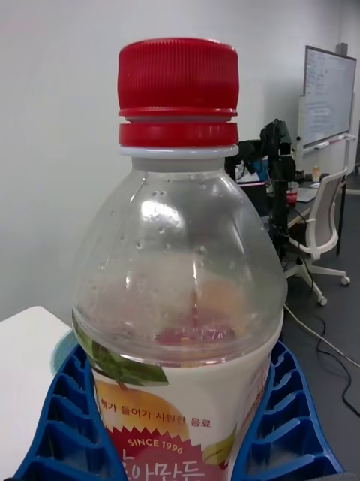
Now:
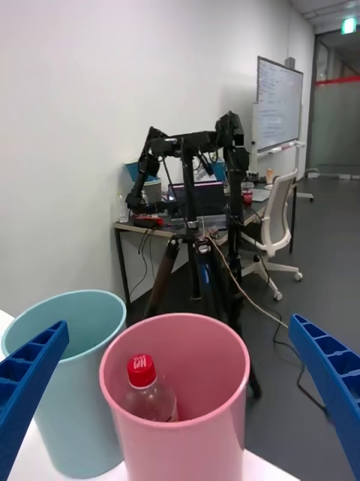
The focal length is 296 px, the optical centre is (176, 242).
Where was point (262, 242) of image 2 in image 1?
[307, 244]
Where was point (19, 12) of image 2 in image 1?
[67, 24]
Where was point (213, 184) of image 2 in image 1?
[255, 185]
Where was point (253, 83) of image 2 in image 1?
[300, 75]
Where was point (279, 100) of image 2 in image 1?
[328, 91]
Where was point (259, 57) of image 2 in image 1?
[307, 46]
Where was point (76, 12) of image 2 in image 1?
[120, 17]
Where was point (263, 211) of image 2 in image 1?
[308, 212]
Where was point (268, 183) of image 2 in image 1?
[315, 181]
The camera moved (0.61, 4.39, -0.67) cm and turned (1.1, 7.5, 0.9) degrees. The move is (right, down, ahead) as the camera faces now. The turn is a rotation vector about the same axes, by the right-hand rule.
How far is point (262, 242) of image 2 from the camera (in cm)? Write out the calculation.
Match in image 1: (307, 244)
Lens distortion: small
With the camera's turn undone = (307, 244) rotated by (-1.1, -7.5, -0.9) degrees = (263, 248)
Shift in y = 248 − 242 = 6 px, too small to triangulate
Depth ≈ 215.6 cm
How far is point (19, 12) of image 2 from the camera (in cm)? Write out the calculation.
Match in image 1: (67, 24)
Lens distortion: too large to triangulate
Depth ≈ 133.6 cm
